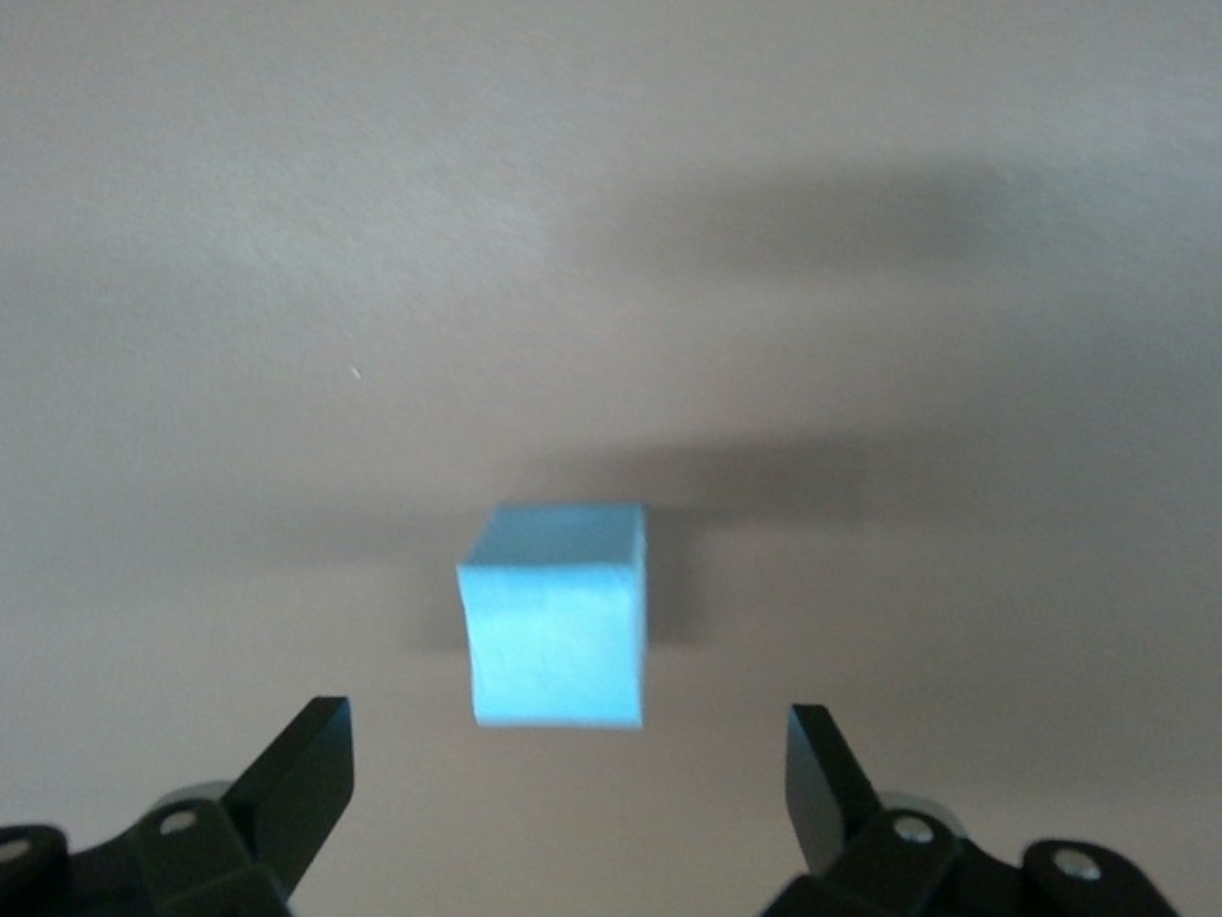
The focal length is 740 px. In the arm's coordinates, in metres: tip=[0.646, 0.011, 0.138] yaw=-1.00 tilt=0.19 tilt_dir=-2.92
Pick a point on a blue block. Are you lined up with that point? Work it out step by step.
Blue block: at (556, 621)
Where the gripper would land: (600, 594)
Gap right in the picture ≈ -0.015 m
Gap up in the picture ≈ -0.011 m
Picture right, in the arm's axes = (cos(yaw), sin(yaw)) = (cos(-1.00), sin(-1.00)) = (0.540, -0.841)
Picture up, in the arm's axes = (-sin(yaw), cos(yaw)) = (0.841, 0.540)
Move = gap right · picture right + gap up · picture up = -0.015 · (0.540, -0.841) + (-0.011) · (0.841, 0.540) = (-0.017, 0.007) m
Goal = tip + move = (0.646, 0.011) + (-0.017, 0.007) = (0.629, 0.018) m
Distance to move = √((-0.017)² + 0.007²) = 0.018 m
Lined up (within 0.02 m)? 0.018 < 0.02, so yes
